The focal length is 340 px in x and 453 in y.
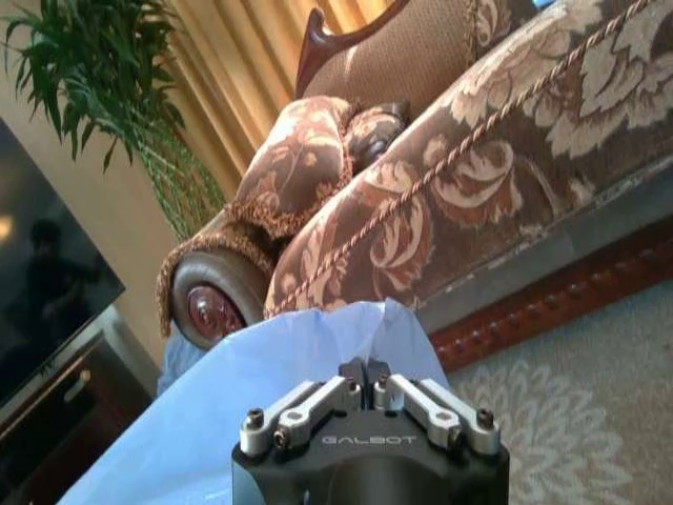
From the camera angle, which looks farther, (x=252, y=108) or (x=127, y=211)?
(x=252, y=108)

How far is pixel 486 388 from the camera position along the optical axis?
0.813 meters

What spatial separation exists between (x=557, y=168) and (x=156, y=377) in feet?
7.835

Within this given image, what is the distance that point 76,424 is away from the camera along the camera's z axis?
1.736 meters

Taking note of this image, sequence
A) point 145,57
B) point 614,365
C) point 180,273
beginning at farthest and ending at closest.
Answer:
point 145,57 > point 180,273 > point 614,365

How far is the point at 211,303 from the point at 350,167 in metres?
0.498

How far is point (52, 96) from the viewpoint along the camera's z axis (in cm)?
165.8

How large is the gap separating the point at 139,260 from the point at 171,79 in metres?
0.872

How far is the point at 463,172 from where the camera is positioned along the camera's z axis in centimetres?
57.5

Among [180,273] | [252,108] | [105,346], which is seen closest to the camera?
[180,273]

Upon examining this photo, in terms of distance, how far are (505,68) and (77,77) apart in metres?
1.852

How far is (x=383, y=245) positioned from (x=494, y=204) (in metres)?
0.203

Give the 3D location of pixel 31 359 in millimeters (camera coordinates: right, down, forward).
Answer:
(-1603, 394, 1761)

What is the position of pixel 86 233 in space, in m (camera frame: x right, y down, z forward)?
(-1.443, -0.107, 1.933)

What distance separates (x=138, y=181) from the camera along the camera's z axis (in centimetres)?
207.9

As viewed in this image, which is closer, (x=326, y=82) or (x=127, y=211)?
(x=326, y=82)

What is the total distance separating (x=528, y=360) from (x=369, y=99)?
95.4cm

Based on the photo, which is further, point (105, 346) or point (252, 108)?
point (252, 108)

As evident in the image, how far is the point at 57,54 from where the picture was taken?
152.3 centimetres

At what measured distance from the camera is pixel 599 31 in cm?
47.6

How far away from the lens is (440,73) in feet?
4.152

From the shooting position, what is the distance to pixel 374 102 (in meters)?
1.382

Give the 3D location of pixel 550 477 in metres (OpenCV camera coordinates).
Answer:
(0.371, 0.289, 0.597)
